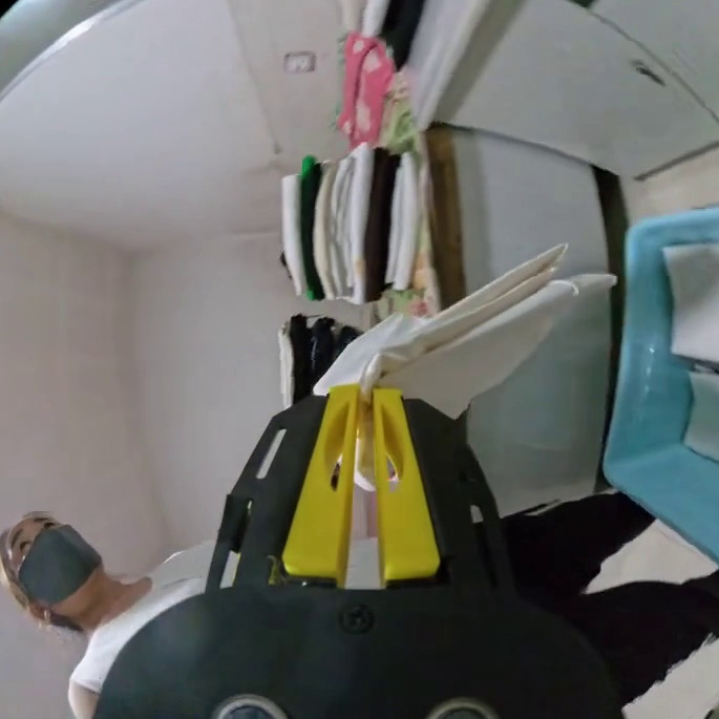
depth of the surface at (519, 214)	52.3 centimetres
the surface at (274, 325) depth estimate	221.6 centimetres
Distance (the surface at (390, 165), the surface at (241, 398))	214.1 centimetres
the surface at (626, 377) range from camera	42.3 centimetres
the surface at (207, 323) distance from viewpoint	220.2 centimetres
the surface at (241, 398) distance from lens	227.3 centimetres
